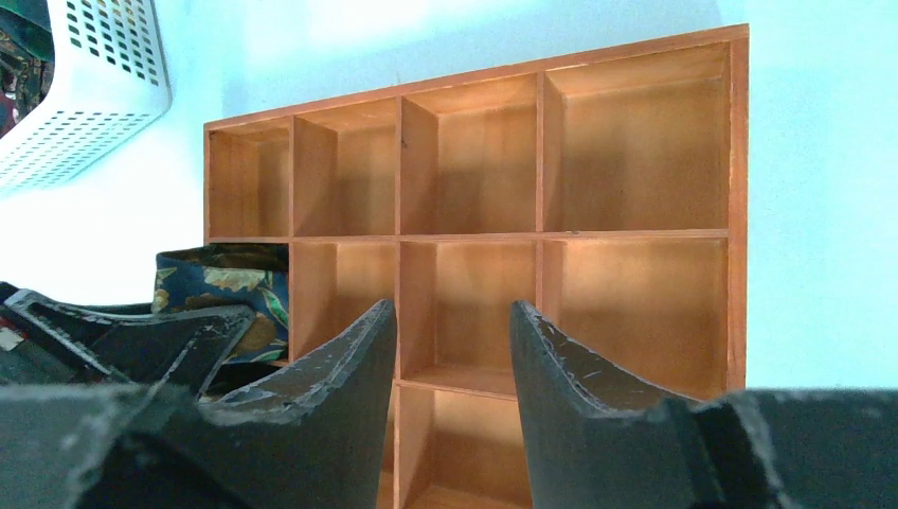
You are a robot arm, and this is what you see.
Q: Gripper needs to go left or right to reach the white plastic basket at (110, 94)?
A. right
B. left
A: B.
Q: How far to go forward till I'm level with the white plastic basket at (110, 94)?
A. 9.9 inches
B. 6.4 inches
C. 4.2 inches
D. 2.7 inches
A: A.
